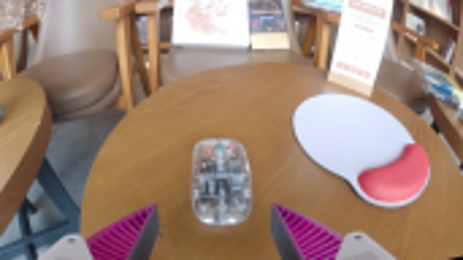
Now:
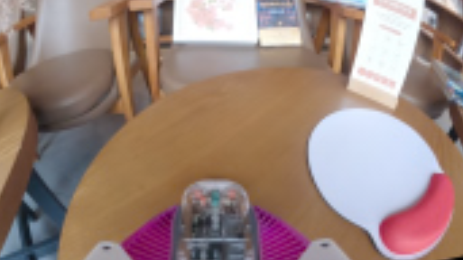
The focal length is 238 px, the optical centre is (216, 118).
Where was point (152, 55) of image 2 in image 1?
[154, 55]
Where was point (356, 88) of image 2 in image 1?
[335, 78]
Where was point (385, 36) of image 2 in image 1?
[359, 34]
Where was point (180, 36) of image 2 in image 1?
[178, 39]
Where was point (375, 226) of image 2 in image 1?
[353, 176]
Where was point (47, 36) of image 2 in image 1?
[51, 36]
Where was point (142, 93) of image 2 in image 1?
[139, 94]
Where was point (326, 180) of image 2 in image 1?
[308, 142]
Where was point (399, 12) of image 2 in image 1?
[370, 13]
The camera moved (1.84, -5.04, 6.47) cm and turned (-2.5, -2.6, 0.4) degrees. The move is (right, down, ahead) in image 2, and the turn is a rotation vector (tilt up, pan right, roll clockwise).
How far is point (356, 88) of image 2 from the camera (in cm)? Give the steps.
Same point in image 1: (335, 78)
Lens distortion: too large to triangulate
Estimated depth ≈ 38.4 cm
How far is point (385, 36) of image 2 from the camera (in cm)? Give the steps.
Same point in image 1: (359, 34)
Lens distortion: too large to triangulate
Estimated depth ≈ 30.8 cm
